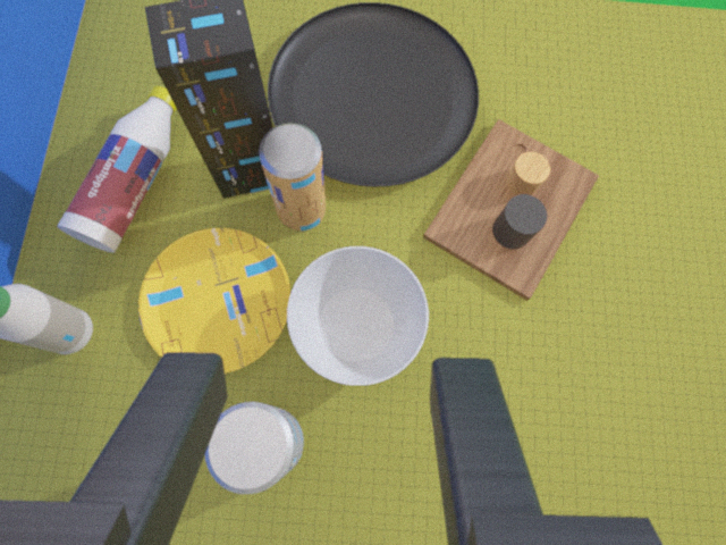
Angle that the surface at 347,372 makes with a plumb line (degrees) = 28
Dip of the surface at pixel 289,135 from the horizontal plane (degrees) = 0
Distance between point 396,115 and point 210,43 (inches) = 11.1
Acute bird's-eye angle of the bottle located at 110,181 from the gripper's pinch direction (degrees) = 71
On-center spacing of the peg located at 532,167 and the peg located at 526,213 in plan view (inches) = 2.4
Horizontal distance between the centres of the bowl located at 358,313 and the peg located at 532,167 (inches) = 9.6
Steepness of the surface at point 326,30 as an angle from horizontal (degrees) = 22
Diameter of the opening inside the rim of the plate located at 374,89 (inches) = 9.4
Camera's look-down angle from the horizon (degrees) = 74
